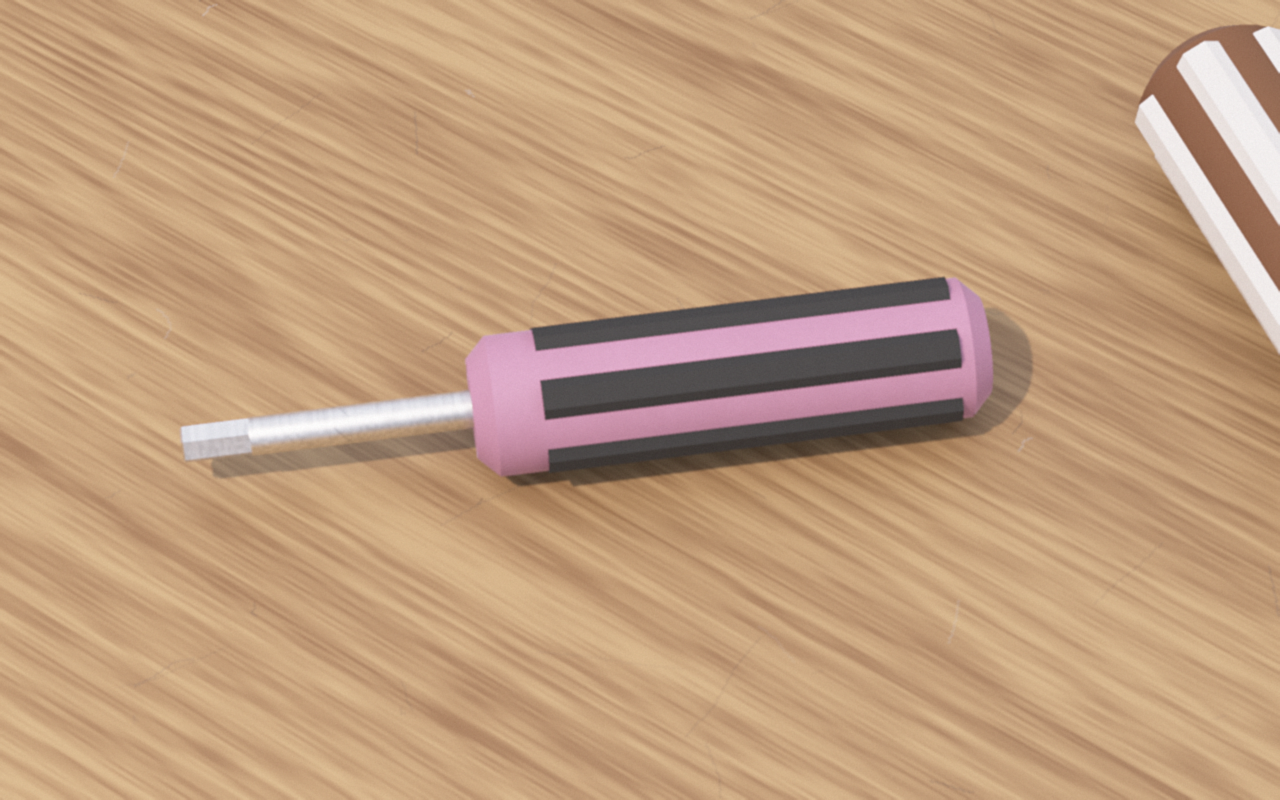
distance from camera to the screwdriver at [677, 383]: 60.5cm
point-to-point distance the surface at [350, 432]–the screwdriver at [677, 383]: 4.8cm
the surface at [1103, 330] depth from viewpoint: 63.5cm
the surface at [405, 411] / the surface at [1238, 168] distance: 12.8cm
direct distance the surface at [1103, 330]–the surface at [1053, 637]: 5.7cm
